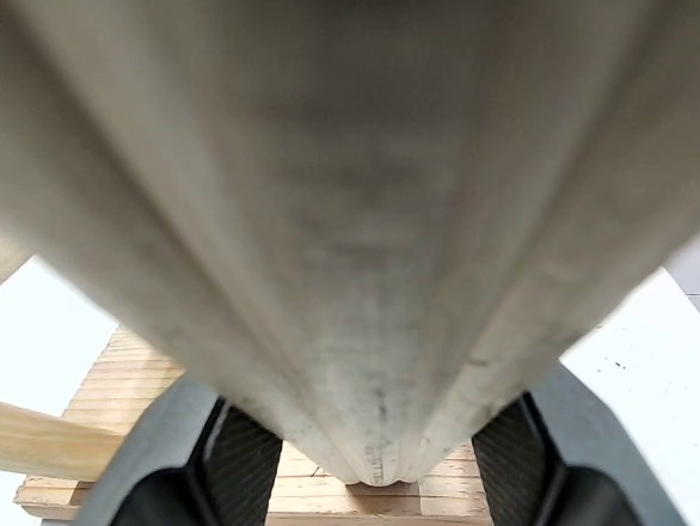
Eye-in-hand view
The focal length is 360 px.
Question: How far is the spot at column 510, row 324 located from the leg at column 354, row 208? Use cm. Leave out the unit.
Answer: 2.8

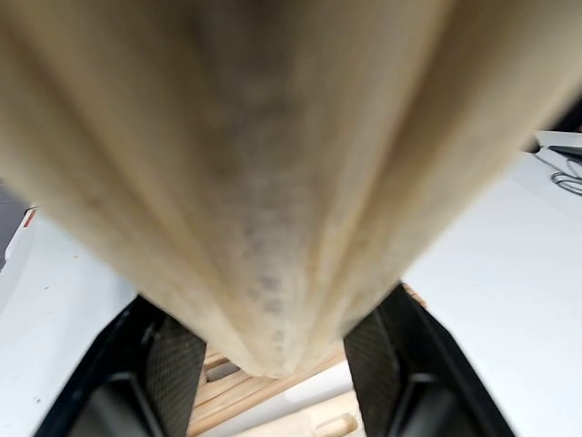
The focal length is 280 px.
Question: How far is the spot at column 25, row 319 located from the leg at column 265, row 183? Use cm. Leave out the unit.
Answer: 27.7

